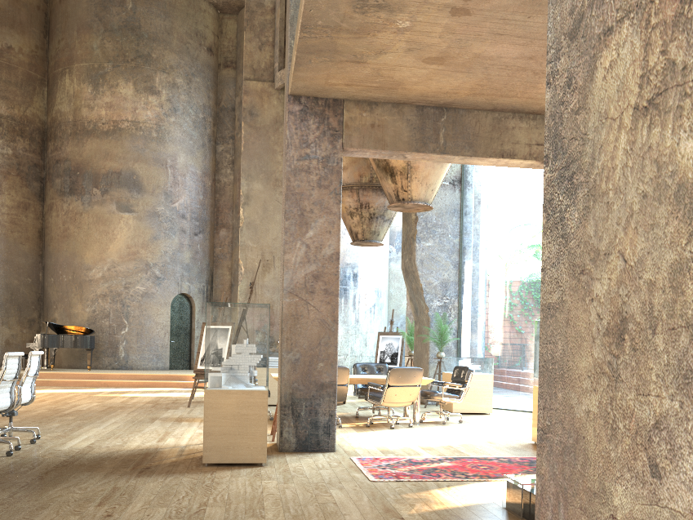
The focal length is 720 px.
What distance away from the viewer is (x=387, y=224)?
687 inches

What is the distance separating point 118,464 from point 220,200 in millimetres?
17148

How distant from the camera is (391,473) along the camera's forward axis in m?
6.36

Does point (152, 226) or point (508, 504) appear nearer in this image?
point (508, 504)

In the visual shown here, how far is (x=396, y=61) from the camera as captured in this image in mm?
7035

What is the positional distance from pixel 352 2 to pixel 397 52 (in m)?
1.01

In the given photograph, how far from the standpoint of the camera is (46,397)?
46.9ft

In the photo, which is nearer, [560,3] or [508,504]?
[560,3]

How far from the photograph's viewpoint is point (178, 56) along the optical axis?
2203cm

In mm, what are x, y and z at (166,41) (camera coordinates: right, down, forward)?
(-5168, -6241, 21842)

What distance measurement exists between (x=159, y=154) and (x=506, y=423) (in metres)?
14.1

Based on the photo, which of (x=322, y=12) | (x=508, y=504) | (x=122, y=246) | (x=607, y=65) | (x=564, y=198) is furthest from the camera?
(x=122, y=246)

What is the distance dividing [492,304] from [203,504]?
27.4m

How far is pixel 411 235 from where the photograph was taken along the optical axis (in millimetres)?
15094

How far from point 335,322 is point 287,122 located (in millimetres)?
2222

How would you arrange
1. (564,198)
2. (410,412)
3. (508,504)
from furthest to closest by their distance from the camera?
(410,412) > (508,504) > (564,198)

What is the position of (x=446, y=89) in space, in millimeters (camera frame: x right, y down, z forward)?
(1046, -1754, 7703)

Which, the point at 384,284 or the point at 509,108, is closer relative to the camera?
the point at 509,108

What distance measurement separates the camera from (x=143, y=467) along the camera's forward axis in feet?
21.3

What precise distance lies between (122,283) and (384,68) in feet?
49.9

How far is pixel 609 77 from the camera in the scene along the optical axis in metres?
1.08

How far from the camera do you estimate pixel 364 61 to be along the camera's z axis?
7.06 metres

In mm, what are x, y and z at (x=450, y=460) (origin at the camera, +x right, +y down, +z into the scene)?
(1070, 2049, 7135)
